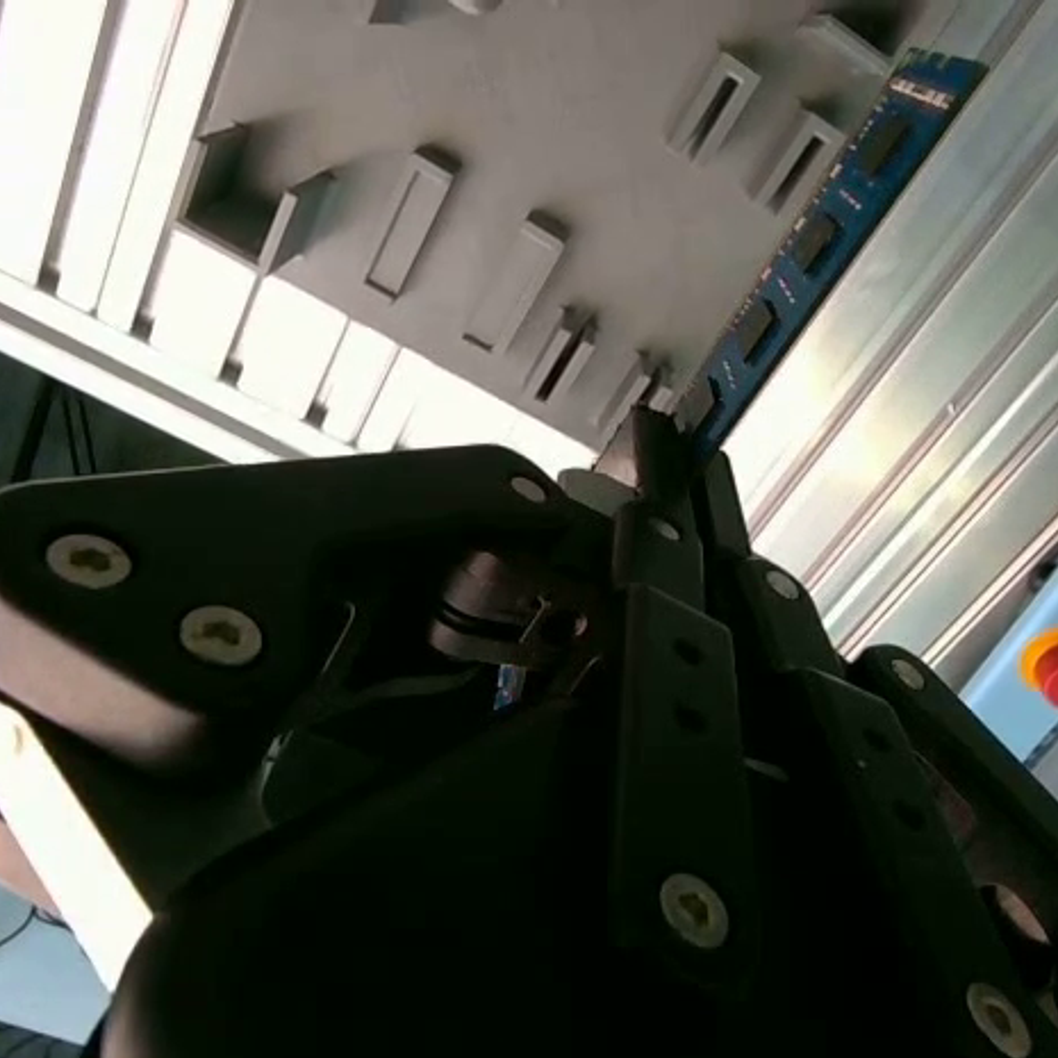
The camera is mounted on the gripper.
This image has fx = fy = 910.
Teleop here, how wide is the grey holder block near (722,96) so I can set the jaws?
The grey holder block near (722,96): about 19mm.
The grey holder block near (722,96) length?
39mm or so.
